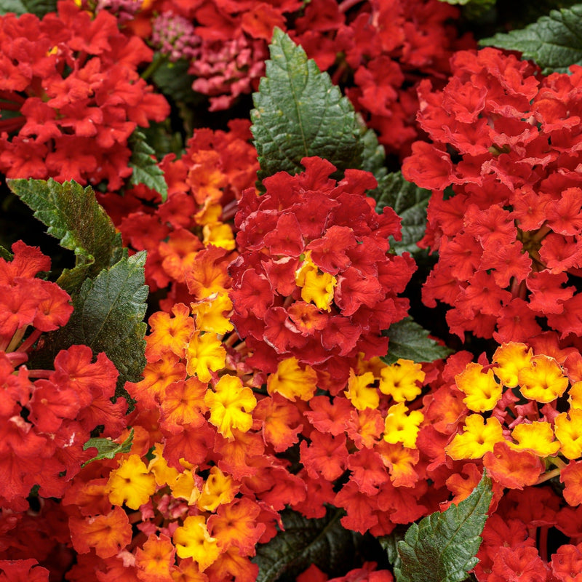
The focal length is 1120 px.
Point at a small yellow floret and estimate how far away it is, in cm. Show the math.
Pixel: (230, 406)
Edges: (227, 374), (233, 439)
Apparent span = sqrt((233 - 227)**2 + (439 - 374)**2) = 65 px
Actual span ~ 1.1 cm
Distance from the camera = focal length * actual span / apparent span = 1120 * 1.1 / 65 = 19.0 cm
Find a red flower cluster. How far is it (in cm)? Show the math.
Pixel: (316, 271)
Edges: (314, 158), (332, 385)
Apparent span = sqrt((332 - 314)**2 + (385 - 158)**2) = 228 px
Actual span ~ 3.9 cm
Distance from the camera = focal length * actual span / apparent span = 1120 * 3.9 / 228 = 19.2 cm
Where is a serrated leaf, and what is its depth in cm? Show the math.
Pixel: (300, 114)
Edges: (273, 33), (338, 169)
Apparent span = sqrt((338 - 273)**2 + (169 - 33)**2) = 151 px
Actual span ~ 2.9 cm
Distance from the camera = focal length * actual span / apparent span = 1120 * 2.9 / 151 = 21.5 cm
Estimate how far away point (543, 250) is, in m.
0.193
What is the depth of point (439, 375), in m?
0.211
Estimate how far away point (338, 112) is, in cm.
21.6
